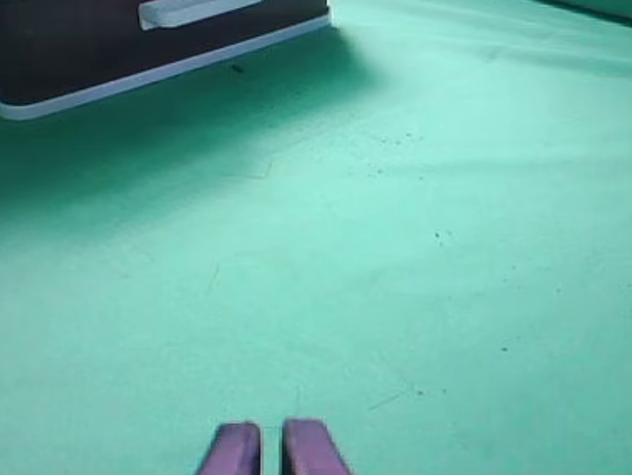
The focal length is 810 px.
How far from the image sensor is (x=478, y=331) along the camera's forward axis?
0.440m

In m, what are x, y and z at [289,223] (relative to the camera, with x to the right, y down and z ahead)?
(-0.017, -0.009, 0.512)

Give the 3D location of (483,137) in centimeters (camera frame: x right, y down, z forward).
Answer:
(12.4, -7.4, 62.0)

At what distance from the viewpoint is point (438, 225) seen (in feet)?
1.711

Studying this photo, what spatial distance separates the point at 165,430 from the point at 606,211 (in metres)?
0.331

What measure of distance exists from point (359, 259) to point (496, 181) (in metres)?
0.139

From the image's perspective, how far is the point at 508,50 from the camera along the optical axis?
760mm

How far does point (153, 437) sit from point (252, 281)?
0.409 ft

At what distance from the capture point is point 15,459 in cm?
34.7

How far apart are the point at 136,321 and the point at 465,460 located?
0.592ft

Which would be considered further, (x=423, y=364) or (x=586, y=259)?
(x=586, y=259)

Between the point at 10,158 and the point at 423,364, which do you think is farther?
the point at 10,158

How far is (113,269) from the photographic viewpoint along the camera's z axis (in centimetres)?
46.1

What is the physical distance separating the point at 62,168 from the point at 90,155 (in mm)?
25

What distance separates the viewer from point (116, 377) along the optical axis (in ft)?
1.284

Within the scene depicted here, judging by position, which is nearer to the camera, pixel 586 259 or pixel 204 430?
pixel 204 430

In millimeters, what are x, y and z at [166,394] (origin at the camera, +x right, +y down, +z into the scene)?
(-71, 75, 385)

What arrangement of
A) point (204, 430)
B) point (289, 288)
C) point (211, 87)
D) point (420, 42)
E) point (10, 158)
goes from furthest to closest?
point (420, 42) → point (211, 87) → point (10, 158) → point (289, 288) → point (204, 430)

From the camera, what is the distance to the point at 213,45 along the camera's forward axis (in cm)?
69.7

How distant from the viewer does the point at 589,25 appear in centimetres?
82.1

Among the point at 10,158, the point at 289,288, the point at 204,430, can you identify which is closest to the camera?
the point at 204,430

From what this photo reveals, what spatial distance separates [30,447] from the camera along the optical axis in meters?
0.353

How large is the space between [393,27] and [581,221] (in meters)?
0.336
